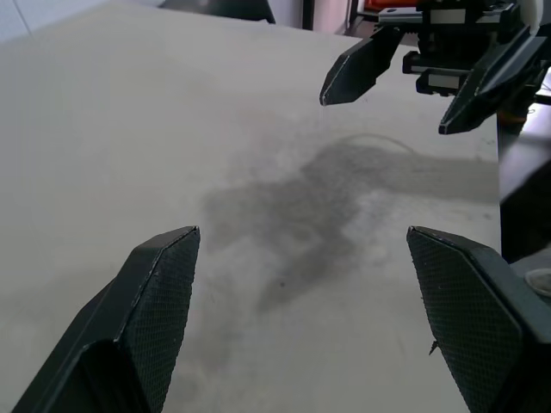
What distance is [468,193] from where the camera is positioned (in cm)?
29.7

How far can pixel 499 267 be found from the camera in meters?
0.071

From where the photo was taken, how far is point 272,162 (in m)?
0.328

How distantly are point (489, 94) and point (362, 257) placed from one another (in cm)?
14.0

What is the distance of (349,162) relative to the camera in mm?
327

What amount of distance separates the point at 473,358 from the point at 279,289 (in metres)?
0.166

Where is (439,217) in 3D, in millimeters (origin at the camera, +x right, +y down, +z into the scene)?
(133, 8, 276)

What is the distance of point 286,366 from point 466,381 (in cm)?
13.7

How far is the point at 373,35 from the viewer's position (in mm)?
202

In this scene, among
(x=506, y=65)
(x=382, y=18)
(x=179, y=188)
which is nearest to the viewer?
(x=506, y=65)

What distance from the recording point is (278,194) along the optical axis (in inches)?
11.70

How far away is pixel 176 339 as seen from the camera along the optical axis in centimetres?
8.3

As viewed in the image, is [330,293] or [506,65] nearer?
[506,65]

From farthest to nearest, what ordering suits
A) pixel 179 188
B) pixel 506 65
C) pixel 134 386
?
pixel 179 188 > pixel 506 65 > pixel 134 386

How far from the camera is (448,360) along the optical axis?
8.3 cm

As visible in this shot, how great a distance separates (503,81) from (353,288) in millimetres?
147

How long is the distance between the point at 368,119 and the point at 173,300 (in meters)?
0.343

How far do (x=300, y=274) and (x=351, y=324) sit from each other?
0.048 m

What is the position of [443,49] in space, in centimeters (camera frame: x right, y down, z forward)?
(9.6, -9.1, 19.3)

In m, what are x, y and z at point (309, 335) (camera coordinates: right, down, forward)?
(0.020, 0.079, 0.209)

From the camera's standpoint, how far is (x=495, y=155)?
1.084 feet

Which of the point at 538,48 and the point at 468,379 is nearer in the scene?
the point at 468,379
